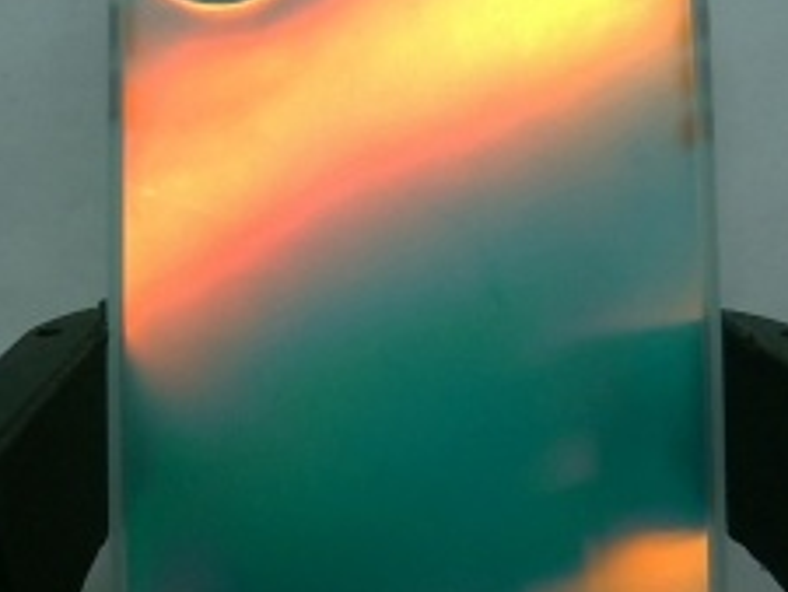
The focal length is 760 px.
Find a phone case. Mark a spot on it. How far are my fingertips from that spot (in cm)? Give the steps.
Where the fingertips would meet: at (411, 348), depth ≈ 11.4 cm
Phone case: at (418, 313), depth ≈ 8.3 cm
Forward = object depth - fingertip depth = 8.3 - 11.4 = -3.1 cm
Right of the fingertips ≈ -0.2 cm
Down from the fingertips ≈ -0.6 cm
Distance = √(forward² + right² + down²) = √((-3.1)² + (-0.2)² + (-0.6)²) = 3.2 cm
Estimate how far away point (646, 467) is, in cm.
8.4
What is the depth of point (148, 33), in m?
0.084
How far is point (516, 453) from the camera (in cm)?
8.3
